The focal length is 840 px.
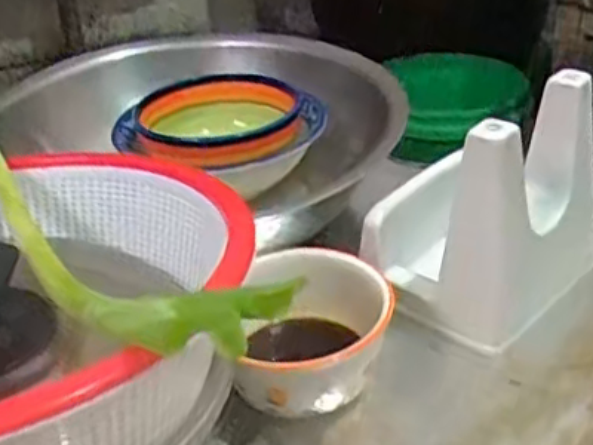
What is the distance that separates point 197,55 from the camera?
0.773 m

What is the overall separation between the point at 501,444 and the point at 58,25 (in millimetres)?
1161

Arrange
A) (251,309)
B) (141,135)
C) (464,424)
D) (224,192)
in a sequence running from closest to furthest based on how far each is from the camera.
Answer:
(251,309) < (224,192) < (464,424) < (141,135)

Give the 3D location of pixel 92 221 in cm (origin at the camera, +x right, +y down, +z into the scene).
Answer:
(-12.2, 0.0, 49.7)

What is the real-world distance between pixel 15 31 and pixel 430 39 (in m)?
0.778

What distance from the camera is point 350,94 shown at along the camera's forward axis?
70.5 centimetres

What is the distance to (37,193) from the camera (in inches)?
19.82

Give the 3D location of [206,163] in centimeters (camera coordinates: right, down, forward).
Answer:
(-7.0, -4.6, 65.5)

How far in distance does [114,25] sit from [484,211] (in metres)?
1.078

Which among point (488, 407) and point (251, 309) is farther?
point (488, 407)

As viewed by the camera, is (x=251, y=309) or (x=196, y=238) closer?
(x=251, y=309)

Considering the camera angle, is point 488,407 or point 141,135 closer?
point 488,407

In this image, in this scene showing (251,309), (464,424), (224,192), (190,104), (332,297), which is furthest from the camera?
(190,104)

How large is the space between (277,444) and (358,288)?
11.0 centimetres

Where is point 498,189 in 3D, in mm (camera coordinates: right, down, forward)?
(121, -20, 502)

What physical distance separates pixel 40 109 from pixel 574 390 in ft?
1.592

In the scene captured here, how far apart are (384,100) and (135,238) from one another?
10.85 inches

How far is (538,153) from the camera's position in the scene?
21.84 inches

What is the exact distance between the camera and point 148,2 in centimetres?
145.6

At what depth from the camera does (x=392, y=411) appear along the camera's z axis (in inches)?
19.34

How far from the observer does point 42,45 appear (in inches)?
55.46

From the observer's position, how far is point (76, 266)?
0.495 meters

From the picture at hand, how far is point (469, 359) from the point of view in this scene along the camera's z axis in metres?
0.526
